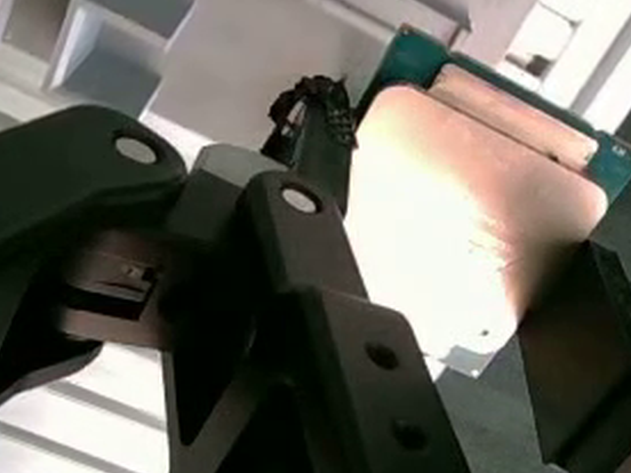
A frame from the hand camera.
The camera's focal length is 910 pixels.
<question>Distance from the spot at pixel (424, 151) to the spot at pixel (433, 318)? In m, please.</question>
<answer>0.033</answer>
<question>Which is closer to where the photo was taken from, the spot at pixel (307, 206) or the spot at pixel (481, 87)?</question>
<answer>spot at pixel (307, 206)</answer>
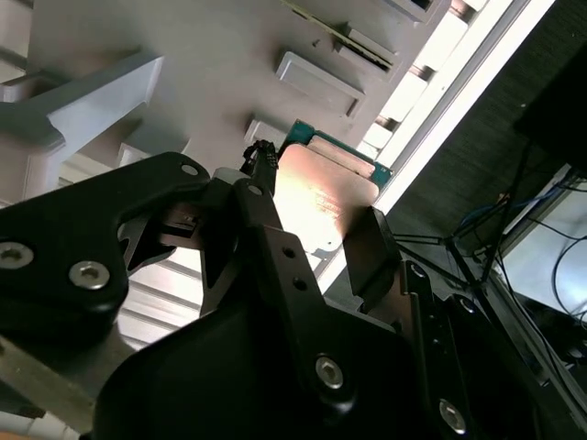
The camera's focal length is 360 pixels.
<question>Distance from the spot at pixel (522, 319) to the spot at pixel (300, 27)? In m, please.</question>
<answer>1.160</answer>
<question>Which is closer to where the photo was taken from, the spot at pixel (186, 320) or the spot at pixel (319, 365)?</question>
<answer>spot at pixel (319, 365)</answer>
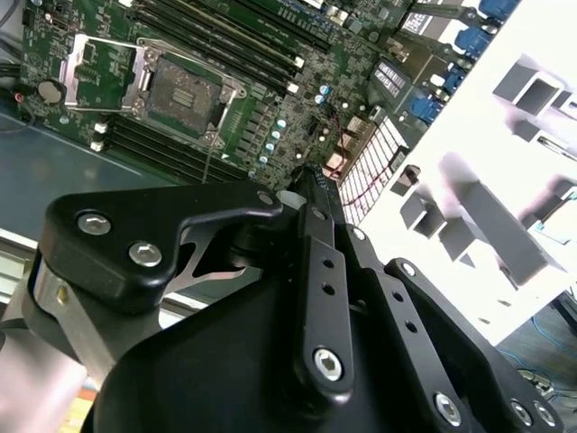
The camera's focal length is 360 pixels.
<question>Distance from the spot at pixel (325, 253) to the spot at pixel (154, 277)? In m, please.</question>
<answer>0.047</answer>
<question>Which is closer to where the photo was taken from, the spot at pixel (154, 277) or the spot at pixel (325, 253)?</question>
<answer>spot at pixel (154, 277)</answer>
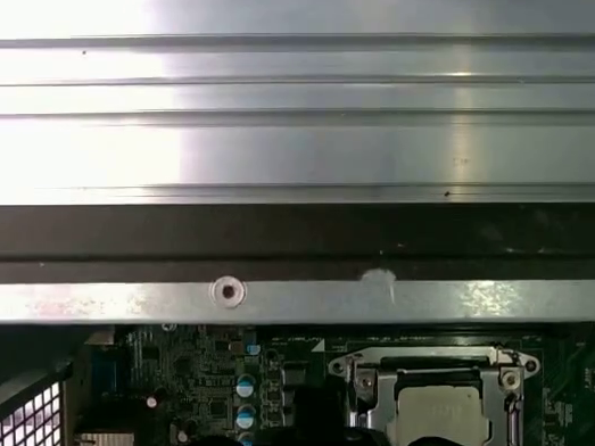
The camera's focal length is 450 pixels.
<question>Distance from the spot at pixel (233, 147) to the spot at pixel (329, 273)? In m, please.</question>
<answer>0.176</answer>
<question>Which is closer to where the photo was taken from, the spot at pixel (233, 147) or the spot at pixel (522, 262)?</question>
<answer>spot at pixel (522, 262)</answer>
